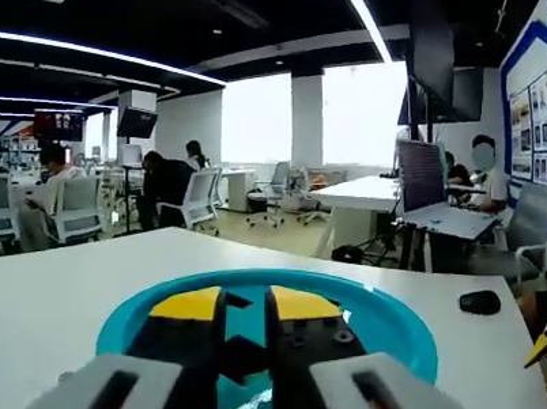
From the camera's viewpoint, the closer of point (419, 65) and point (38, 214) is point (419, 65).
Between point (349, 76) and point (76, 332), the more distant from the lens is point (349, 76).
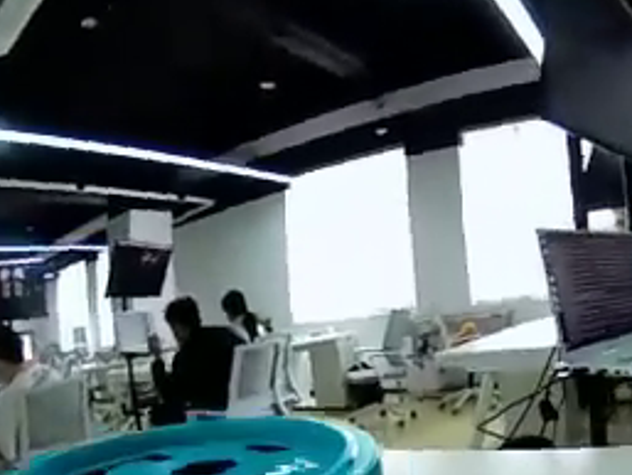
From the camera's viewpoint, the closer of point (510, 116) and point (620, 318) is point (620, 318).
Between point (613, 114) and point (316, 355), the more distant from the lens is point (316, 355).
